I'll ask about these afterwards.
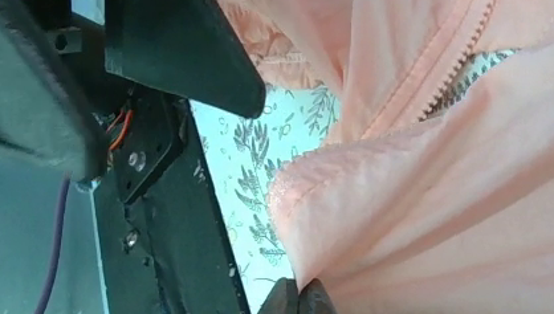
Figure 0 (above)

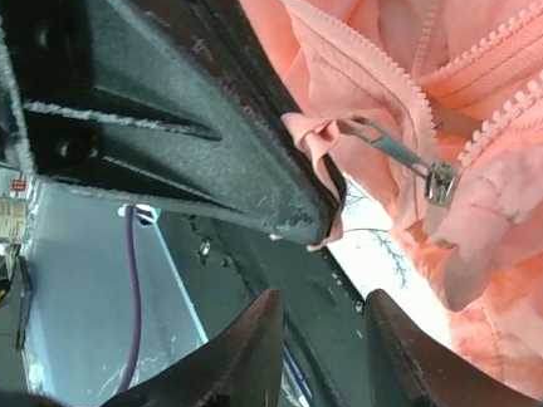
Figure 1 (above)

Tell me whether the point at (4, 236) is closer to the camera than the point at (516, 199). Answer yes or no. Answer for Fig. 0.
no
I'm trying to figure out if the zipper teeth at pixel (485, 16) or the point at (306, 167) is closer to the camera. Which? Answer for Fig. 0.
the point at (306, 167)
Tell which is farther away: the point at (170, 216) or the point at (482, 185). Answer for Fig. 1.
the point at (170, 216)
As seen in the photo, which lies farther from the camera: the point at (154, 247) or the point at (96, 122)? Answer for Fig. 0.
the point at (154, 247)
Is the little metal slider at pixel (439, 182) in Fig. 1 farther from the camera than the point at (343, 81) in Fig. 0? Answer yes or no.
no
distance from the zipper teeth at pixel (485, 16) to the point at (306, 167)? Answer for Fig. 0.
4.3 inches
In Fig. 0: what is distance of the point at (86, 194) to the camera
18.4 inches
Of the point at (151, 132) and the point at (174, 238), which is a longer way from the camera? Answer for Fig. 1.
the point at (174, 238)
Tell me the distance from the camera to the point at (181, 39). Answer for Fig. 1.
4.8 inches
